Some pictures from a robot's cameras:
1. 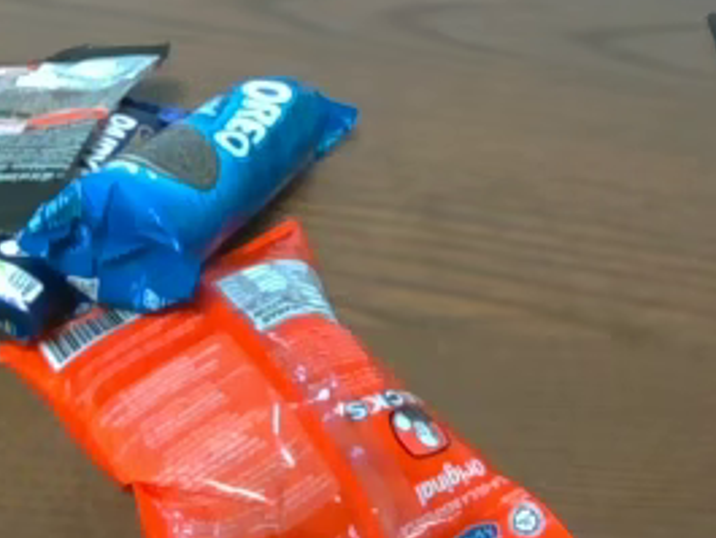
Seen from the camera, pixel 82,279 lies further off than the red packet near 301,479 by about 3.6 cm.
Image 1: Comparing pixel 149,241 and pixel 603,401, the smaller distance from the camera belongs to pixel 149,241.
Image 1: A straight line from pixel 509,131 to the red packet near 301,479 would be 26.1 cm long.
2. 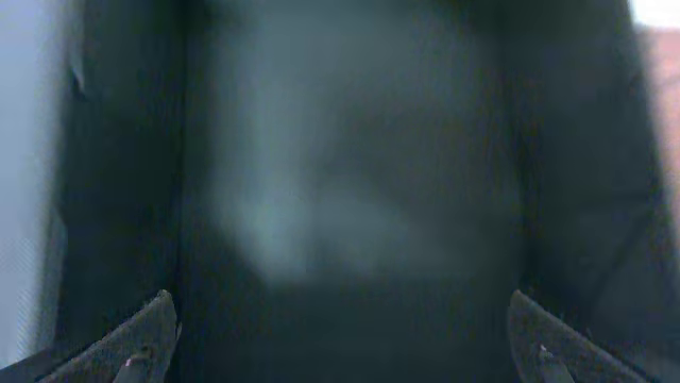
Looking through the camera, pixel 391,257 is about 17.4 cm away.
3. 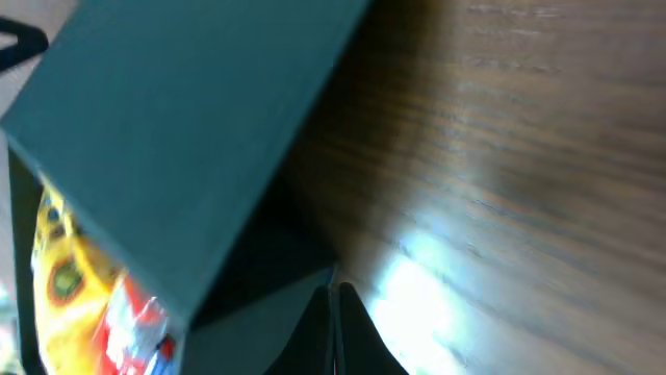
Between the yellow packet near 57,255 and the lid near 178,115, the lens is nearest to the lid.
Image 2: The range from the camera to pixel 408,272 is 17.3 cm.
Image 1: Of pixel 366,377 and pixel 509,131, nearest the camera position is pixel 366,377.
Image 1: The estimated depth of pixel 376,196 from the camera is 38.2 cm.
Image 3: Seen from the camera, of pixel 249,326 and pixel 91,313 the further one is pixel 91,313.
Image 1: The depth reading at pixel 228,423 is 23.1 cm.
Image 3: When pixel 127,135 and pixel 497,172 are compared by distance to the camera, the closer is pixel 497,172.
